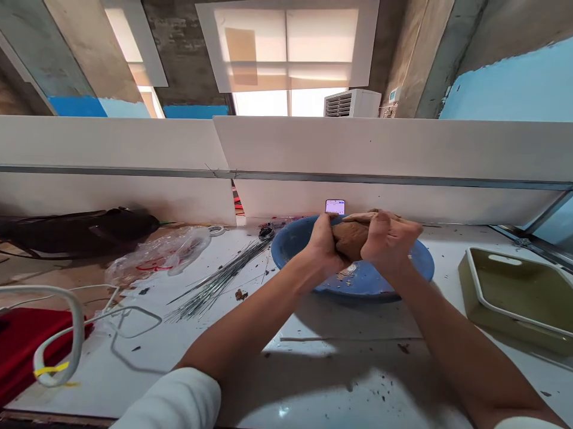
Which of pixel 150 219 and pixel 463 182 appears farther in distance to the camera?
pixel 150 219

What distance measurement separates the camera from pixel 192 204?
858 mm

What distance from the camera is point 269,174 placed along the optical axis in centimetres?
67.4

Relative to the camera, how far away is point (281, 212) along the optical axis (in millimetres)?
923

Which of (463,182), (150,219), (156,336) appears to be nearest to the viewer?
(156,336)

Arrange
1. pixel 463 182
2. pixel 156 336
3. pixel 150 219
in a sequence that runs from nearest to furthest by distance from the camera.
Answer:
pixel 156 336 → pixel 463 182 → pixel 150 219

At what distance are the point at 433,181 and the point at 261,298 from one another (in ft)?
2.50

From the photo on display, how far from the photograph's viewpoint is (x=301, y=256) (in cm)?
26.5

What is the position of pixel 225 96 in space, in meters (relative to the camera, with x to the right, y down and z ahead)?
(-1.152, -3.068, 3.761)

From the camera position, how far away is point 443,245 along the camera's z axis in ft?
2.06

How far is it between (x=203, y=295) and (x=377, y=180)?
694mm

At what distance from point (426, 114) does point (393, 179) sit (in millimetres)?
1761

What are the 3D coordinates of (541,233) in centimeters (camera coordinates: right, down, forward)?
(113.1, 11.2, 69.2)

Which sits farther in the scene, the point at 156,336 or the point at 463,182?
the point at 463,182

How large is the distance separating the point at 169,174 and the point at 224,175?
0.20 m

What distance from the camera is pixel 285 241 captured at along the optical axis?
490mm

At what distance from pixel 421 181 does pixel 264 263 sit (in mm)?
672

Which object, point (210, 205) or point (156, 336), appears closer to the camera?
point (156, 336)

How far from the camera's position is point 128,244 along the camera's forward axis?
2.399 feet

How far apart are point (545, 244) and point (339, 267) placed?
115.8 centimetres

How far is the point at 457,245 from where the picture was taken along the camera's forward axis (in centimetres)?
62.6

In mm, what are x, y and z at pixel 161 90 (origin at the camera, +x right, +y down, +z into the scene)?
(-2429, -3269, 3972)

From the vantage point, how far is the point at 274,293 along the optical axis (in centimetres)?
26.1
